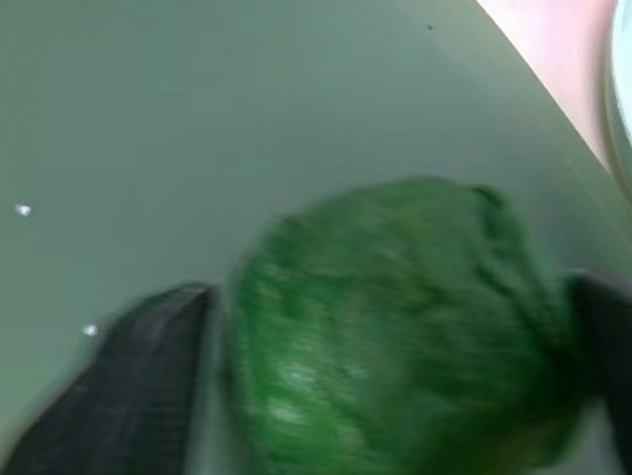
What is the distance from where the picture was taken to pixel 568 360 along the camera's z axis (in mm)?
93

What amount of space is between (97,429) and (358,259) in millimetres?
44

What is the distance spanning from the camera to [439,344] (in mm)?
93

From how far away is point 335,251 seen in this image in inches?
3.66

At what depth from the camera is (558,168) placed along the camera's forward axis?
6.63 inches

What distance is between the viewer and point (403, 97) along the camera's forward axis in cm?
17.1

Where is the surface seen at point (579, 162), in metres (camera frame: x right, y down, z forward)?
(0.075, -0.021, 0.171)

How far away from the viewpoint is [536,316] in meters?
0.092

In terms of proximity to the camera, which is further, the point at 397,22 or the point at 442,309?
the point at 397,22

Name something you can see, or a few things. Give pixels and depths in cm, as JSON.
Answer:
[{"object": "green fruit", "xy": [402, 346], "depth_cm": 9.3}]

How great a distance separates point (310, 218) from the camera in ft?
0.326

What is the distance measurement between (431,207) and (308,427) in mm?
39

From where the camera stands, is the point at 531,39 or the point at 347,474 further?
the point at 531,39

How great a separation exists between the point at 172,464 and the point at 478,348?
48 mm

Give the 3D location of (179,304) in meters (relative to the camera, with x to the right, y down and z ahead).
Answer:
(-0.020, 0.010, 0.090)

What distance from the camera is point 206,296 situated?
0.326ft

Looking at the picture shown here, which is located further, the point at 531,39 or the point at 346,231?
the point at 531,39
